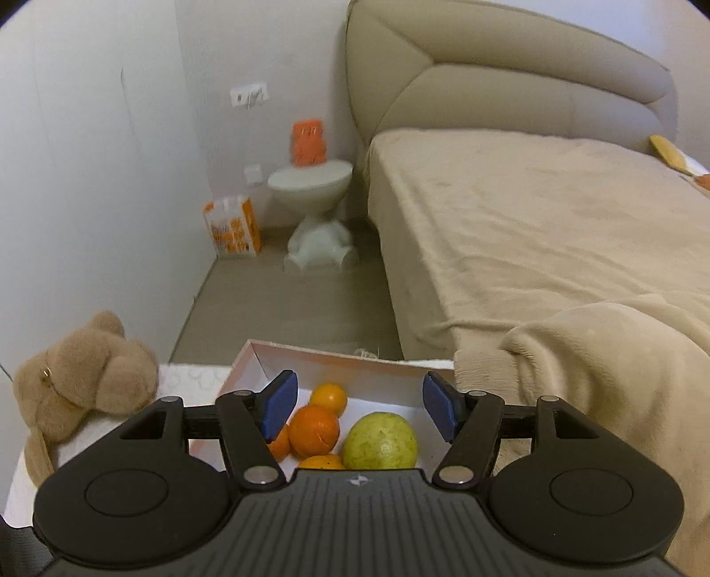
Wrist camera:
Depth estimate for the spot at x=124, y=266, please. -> approx. 825 millimetres
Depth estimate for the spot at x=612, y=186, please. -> approx. 686 millimetres
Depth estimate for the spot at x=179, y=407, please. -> approx. 78 millimetres
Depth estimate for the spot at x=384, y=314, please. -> approx. 1170 millimetres
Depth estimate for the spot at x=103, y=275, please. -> approx. 725 millimetres
